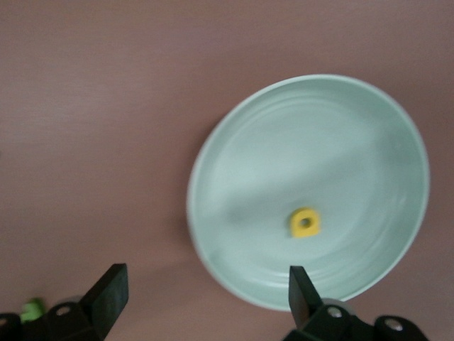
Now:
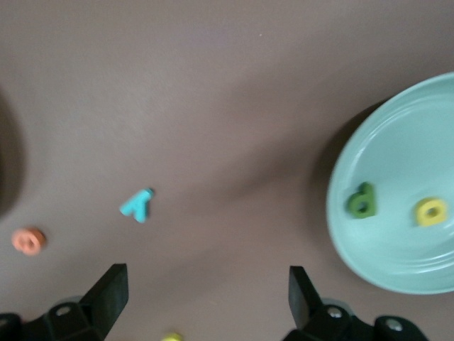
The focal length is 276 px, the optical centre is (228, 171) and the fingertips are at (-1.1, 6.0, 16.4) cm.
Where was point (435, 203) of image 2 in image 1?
[309, 213]
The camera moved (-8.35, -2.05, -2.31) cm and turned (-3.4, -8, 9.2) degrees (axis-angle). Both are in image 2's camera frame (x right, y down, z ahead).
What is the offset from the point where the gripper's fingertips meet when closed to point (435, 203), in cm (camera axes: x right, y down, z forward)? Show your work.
Same point in image 1: (309, 213)
Lens distortion: small
With the camera's turn undone = (309, 213) rotated by (3.4, 8, -9.2) degrees = (357, 181)
Shift in x = 357 − 435 = -78 px
Pixels from centre = 357 − 228 = 129 px
Depth = (focal length × move right − pixels from centre × move ahead) / shift = (276 × (-8.35) − 129 × (-2.31)) / (-78) = (-2304.6 − (-297.99)) / (-78) = -2006.61 / (-78) = 25.7 cm
Right of the camera ≈ 19.5 cm
Down from the camera ≈ 3.0 cm
Offset = (right, down, depth) − fingertips = (19.5, 3.0, 25.7) − (-1.1, 6.0, 16.4) = (20.6, -3.0, 9.3) cm
Would closing now pinch that exact spot? no
